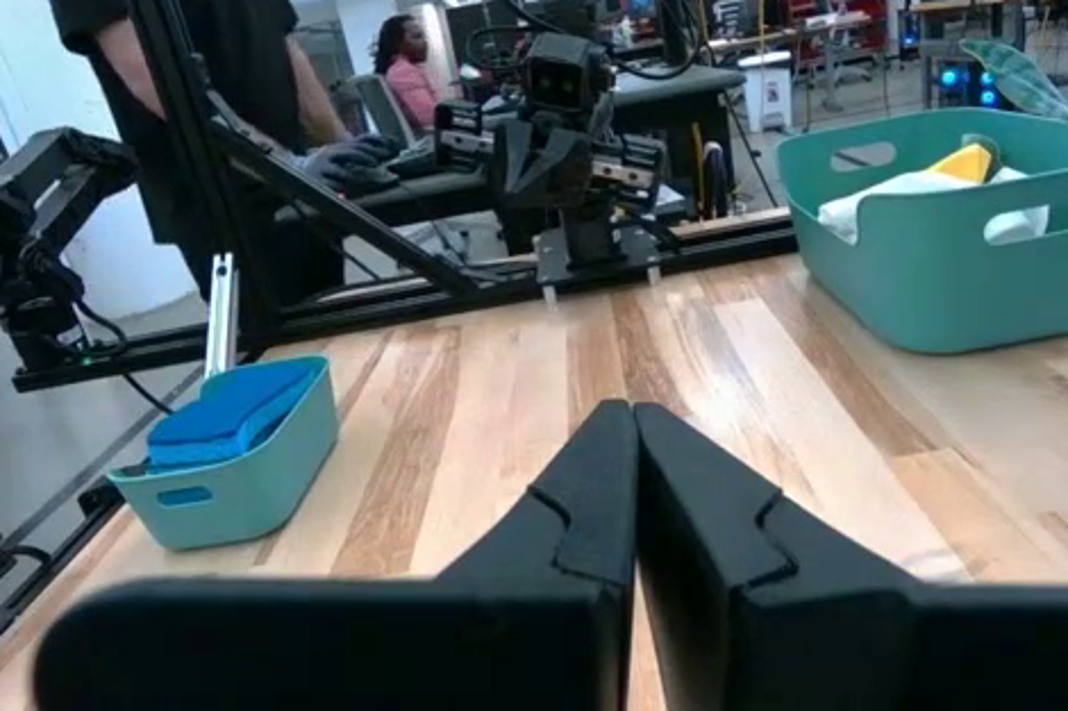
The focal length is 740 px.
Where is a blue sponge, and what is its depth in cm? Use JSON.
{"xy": [242, 407], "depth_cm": 47.7}
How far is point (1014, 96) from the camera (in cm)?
30.0
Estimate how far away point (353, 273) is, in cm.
95.2
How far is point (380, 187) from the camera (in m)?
1.214
